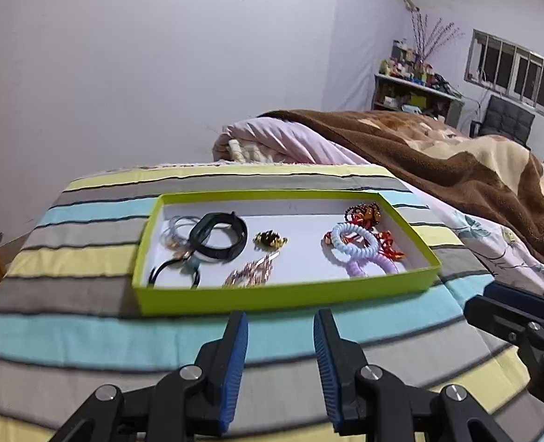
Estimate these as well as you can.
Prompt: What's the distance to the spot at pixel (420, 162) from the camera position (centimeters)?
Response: ~67.5cm

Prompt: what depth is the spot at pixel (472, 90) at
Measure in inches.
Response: ~72.8in

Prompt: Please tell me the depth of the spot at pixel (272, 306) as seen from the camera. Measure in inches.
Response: ~8.9in

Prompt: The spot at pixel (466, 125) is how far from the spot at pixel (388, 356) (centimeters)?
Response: ~258.8cm

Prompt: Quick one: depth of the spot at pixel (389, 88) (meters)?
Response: ~2.193m

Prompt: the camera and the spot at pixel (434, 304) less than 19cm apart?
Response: no

